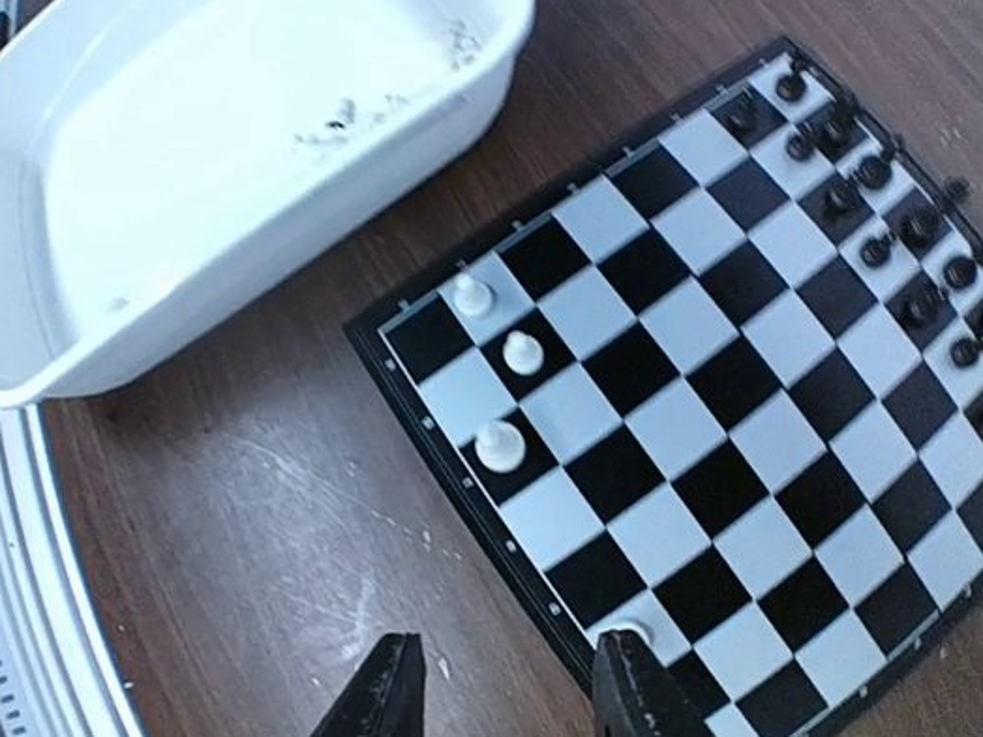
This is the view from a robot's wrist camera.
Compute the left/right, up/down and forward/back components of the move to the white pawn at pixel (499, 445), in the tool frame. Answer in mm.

Shift 2 millimeters to the left, 61 millimeters down and 152 millimeters forward.

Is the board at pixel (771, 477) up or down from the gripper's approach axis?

In the tool frame, the vertical direction toward the board at pixel (771, 477) is down.

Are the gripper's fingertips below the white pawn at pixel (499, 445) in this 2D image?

Yes.

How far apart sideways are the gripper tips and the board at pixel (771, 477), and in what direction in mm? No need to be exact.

From here, 110 millimeters to the right.

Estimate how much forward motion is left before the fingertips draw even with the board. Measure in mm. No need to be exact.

The board: 134 millimeters.

